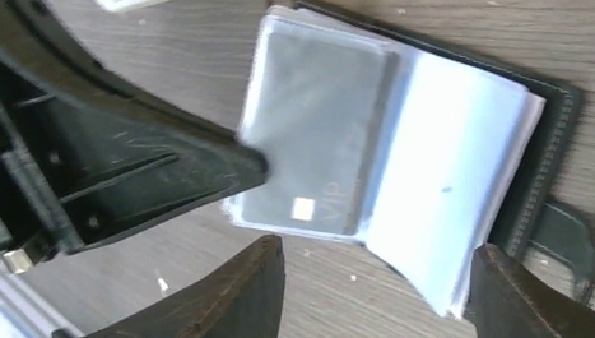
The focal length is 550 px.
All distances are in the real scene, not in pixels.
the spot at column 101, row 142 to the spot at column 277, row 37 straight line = 8.1 cm
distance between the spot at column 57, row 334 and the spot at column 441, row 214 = 50.7 cm
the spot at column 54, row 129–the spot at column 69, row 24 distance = 29.5 cm
